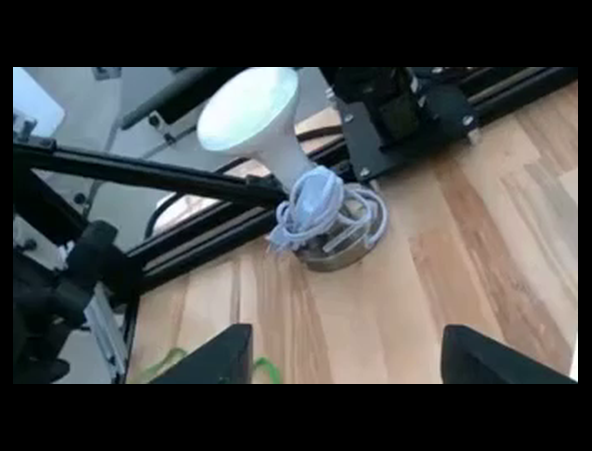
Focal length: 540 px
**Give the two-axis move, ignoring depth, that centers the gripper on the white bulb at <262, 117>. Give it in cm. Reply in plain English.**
Needs 3.7 cm to the left and 0.7 cm up to point at the white bulb at <262, 117>.

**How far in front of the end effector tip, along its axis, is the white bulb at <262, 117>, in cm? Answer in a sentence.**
That'd be 32.5 cm.

